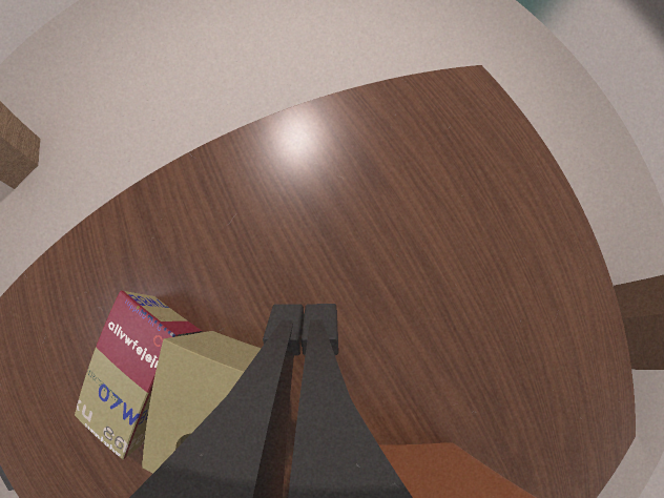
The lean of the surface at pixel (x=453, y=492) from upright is 0°.
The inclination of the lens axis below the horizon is 75°.
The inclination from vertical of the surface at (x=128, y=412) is 90°.
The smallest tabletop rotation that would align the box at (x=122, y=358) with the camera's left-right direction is 62°.
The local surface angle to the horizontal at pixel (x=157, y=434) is 0°.
